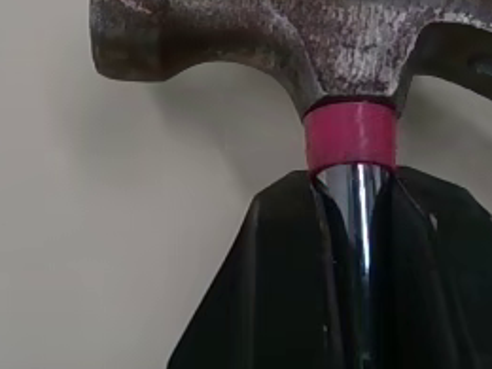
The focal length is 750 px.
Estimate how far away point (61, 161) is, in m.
0.12
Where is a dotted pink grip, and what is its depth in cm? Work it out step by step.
Position in the image: (347, 133)
Opposite edges: (305, 139), (394, 133)
Size in the image = √((394 − 305)² + (139 − 133)²) = 89 px
Actual size ≈ 1.1 cm
Depth = focal length × actual size / size in the image = 750 × 1.1 / 89 = 9.3 cm
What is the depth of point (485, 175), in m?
0.12
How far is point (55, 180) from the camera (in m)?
0.12
